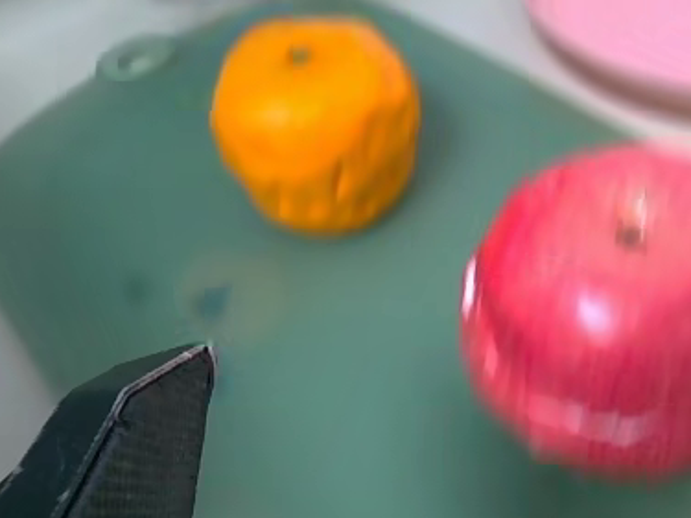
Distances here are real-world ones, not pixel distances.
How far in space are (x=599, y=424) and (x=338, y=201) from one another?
4.65 inches

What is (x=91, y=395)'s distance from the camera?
0.253 feet

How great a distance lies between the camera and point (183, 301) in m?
0.262

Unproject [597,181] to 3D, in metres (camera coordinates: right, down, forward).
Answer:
(0.057, -0.017, 0.162)

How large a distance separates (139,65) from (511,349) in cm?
27.4

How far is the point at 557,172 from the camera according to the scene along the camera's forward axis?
0.167 m

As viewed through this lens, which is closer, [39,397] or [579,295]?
[579,295]

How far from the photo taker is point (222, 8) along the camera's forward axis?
39.3 centimetres

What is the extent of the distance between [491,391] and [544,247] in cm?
3.5

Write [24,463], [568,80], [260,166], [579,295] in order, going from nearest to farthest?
[24,463], [579,295], [260,166], [568,80]

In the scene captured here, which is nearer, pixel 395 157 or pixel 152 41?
pixel 395 157

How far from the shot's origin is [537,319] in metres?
0.150

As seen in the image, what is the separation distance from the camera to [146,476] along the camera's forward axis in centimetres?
7.5

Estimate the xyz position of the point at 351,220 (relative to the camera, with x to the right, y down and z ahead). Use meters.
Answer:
(0.002, -0.012, 0.242)

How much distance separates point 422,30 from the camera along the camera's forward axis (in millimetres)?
347

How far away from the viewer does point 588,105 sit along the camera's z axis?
0.291m

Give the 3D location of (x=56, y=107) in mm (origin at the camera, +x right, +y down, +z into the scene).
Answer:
(-135, -70, 357)

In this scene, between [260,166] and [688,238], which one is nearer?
[688,238]

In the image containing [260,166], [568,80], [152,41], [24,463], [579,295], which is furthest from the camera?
[152,41]

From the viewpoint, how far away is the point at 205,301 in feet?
0.852

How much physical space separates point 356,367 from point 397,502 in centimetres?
4.7

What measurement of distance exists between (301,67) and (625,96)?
13.7 centimetres

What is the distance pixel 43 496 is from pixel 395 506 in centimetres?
14.6
